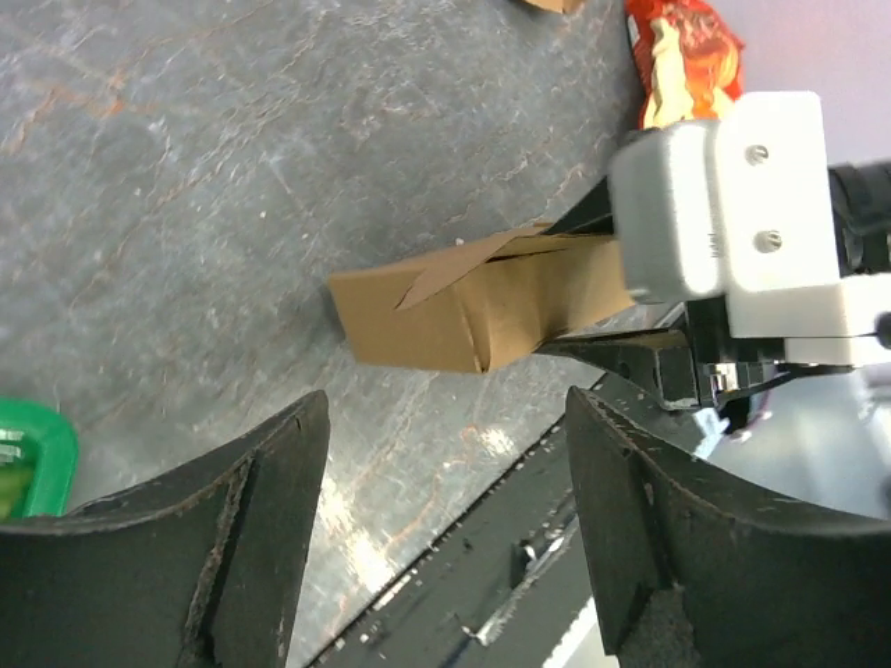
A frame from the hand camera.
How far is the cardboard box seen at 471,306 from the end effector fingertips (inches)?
3

